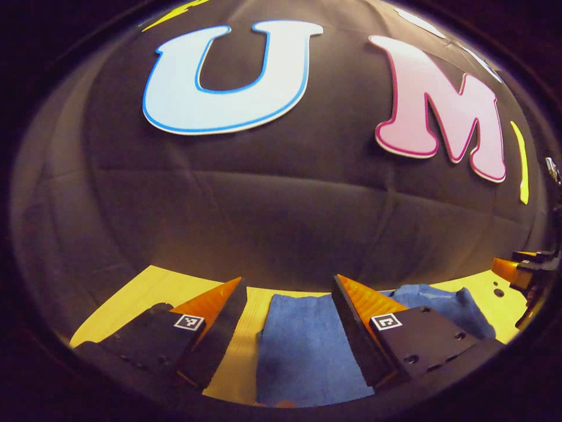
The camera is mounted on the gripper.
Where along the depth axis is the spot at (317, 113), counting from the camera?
around 21.9cm
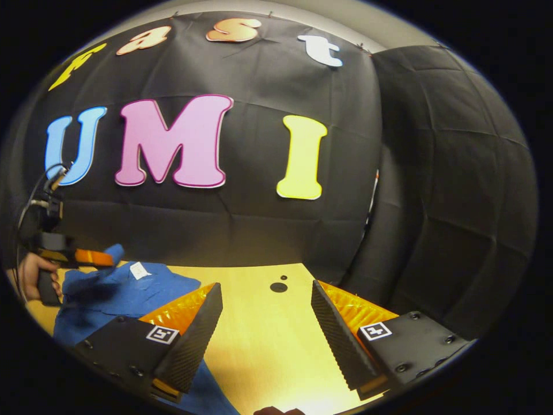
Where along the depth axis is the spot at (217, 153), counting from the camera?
around 47.1cm
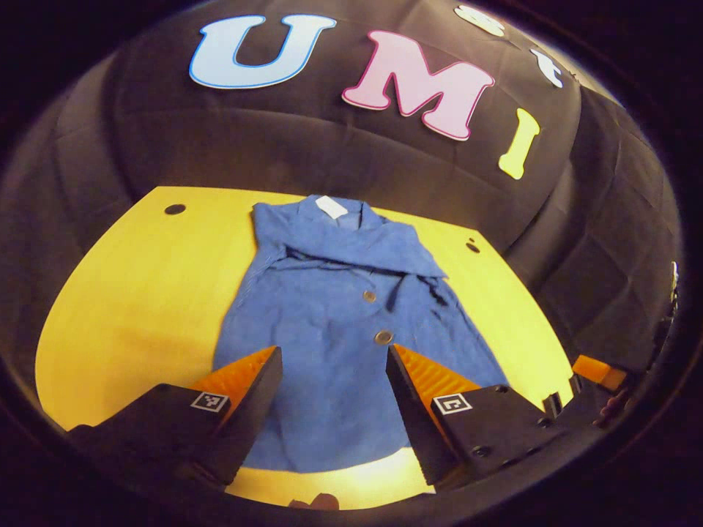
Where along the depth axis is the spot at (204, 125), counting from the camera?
around 38.1cm
